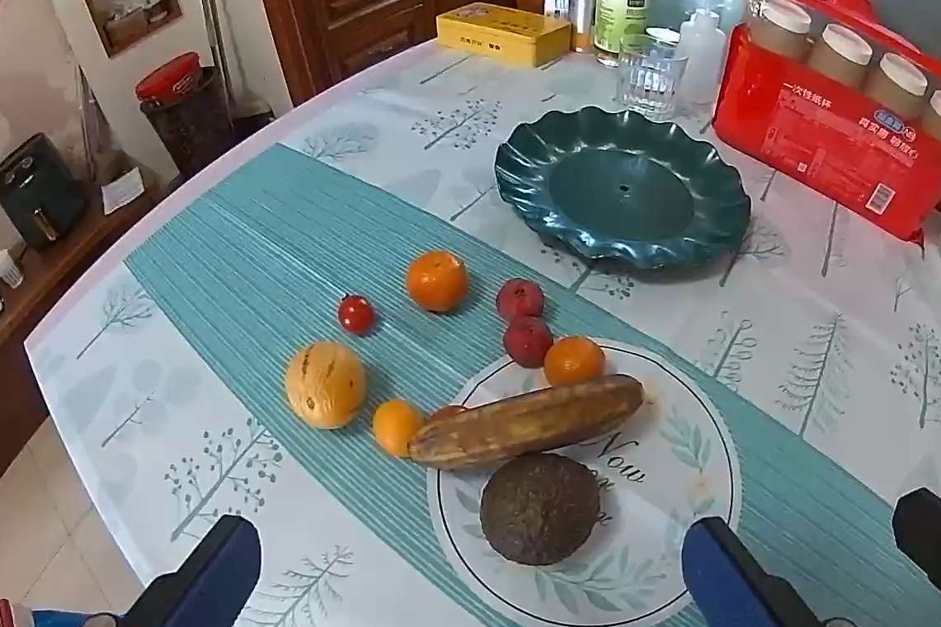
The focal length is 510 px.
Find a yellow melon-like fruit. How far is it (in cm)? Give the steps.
Location: (326, 384)
Edge pixels: (322, 429), (328, 341)
Apparent span = sqrt((328 - 322)^2 + (429 - 341)^2) = 88 px
Physical span: about 5.5 cm
Distance from the camera = focal length * physical span / apparent span = 510 * 5.5 / 88 = 31.9 cm
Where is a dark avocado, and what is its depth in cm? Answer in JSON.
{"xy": [539, 509], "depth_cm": 24.1}
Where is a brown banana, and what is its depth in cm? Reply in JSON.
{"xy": [524, 424], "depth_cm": 26.4}
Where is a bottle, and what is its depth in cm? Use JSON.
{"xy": [621, 2], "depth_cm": 50.7}
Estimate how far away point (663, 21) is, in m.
0.585
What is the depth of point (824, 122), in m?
0.375
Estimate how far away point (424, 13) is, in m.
1.436
